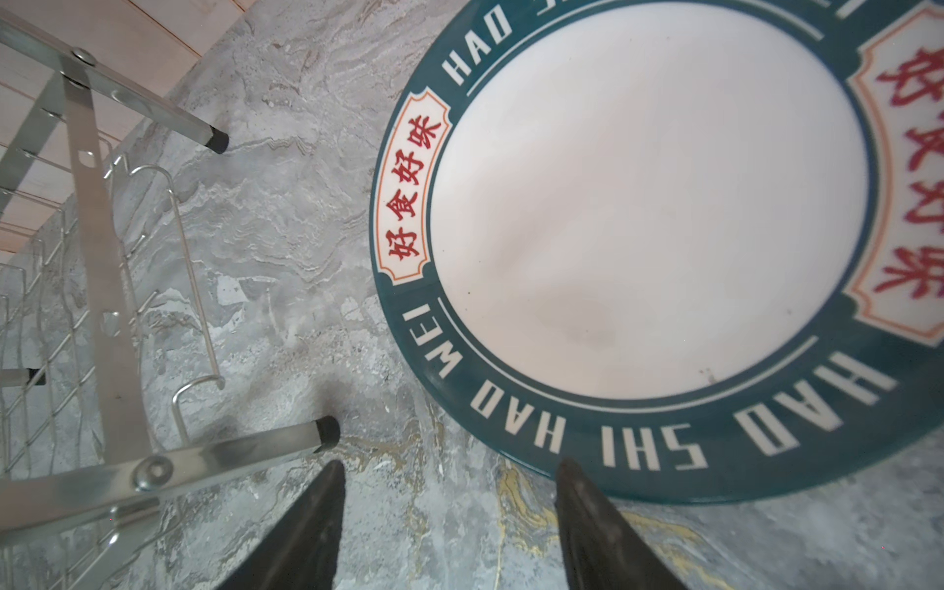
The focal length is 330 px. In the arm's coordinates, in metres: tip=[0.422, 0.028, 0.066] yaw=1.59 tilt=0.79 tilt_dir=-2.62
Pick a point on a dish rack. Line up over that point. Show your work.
Dish rack: pixel (93, 482)
Where the gripper would land: (480, 452)
Error right in the image ≈ -0.091 m
Error up in the image ≈ 0.000 m
Image right, in the arm's axes = (cos(yaw), sin(yaw)) = (cos(1.59), sin(1.59)) = (-0.019, 1.000)
Image up, in the arm's axes = (-sin(yaw), cos(yaw)) = (-1.000, -0.019)
Move = error right × image right + error up × image up = -0.091 × (-0.019, 1.000) + 0.000 × (-1.000, -0.019) = (0.002, -0.091) m
New position = tip + move = (0.422, 0.028) + (0.002, -0.091) = (0.424, -0.063) m
Length of the move = √(0.002² + (-0.091)²) = 0.091 m
Lined up before moving (within 0.02 m)? 0.091 ≥ 0.02, so no
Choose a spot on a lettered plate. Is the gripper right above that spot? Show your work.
Lettered plate: pixel (657, 201)
Where the gripper would land: (480, 452)
Error right in the image ≈ 0.068 m
Error up in the image ≈ 0.088 m
Image right, in the arm's axes = (cos(yaw), sin(yaw)) = (cos(1.59), sin(1.59)) = (-0.019, 1.000)
Image up, in the arm's axes = (-sin(yaw), cos(yaw)) = (-1.000, -0.019)
Move = error right × image right + error up × image up = 0.068 × (-0.019, 1.000) + 0.088 × (-1.000, -0.019) = (-0.089, 0.066) m
New position = tip + move = (0.422, 0.028) + (-0.089, 0.066) = (0.333, 0.094) m
Length of the move = √((-0.089)² + 0.066²) = 0.111 m
Lined up (within 0.02 m)? 0.111 ≥ 0.02, so no
